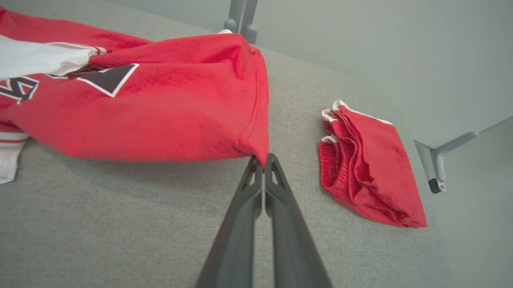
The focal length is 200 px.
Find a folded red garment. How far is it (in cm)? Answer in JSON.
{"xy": [368, 160], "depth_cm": 24.6}
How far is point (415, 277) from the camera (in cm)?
25.9
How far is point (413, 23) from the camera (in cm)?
56.0
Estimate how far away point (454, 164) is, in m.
0.891
